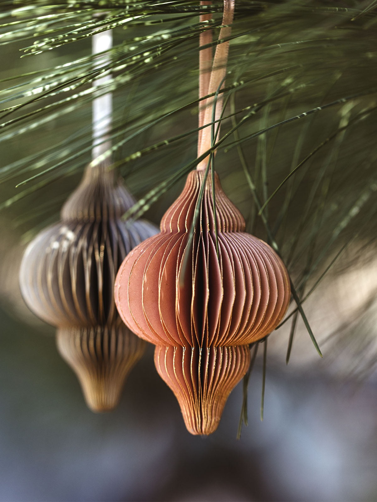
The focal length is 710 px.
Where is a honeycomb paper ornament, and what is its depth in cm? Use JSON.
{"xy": [203, 299], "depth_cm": 20.6}
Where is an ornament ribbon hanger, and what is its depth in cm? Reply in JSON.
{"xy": [101, 101], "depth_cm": 27.9}
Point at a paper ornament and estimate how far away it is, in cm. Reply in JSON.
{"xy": [88, 283], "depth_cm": 27.8}
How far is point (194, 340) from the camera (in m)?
0.208
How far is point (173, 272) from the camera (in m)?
0.201
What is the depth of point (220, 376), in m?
0.208
